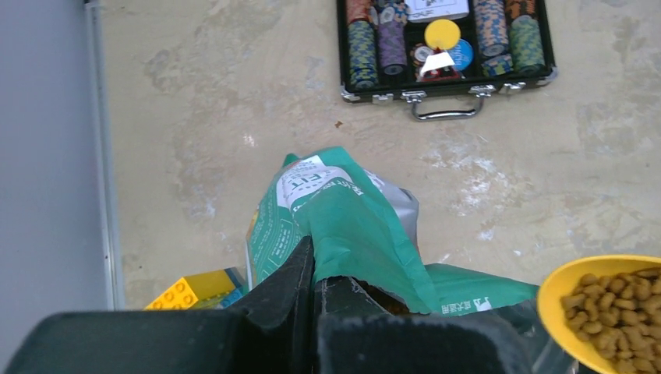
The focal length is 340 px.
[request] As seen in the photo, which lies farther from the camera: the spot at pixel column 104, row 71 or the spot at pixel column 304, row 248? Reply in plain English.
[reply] The spot at pixel column 104, row 71 is deeper.
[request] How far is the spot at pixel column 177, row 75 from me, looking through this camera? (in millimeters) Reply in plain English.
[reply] It's 552 millimeters away.
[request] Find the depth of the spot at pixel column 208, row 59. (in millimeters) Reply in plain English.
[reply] The camera is 550 millimeters from the spot at pixel column 208, row 59.
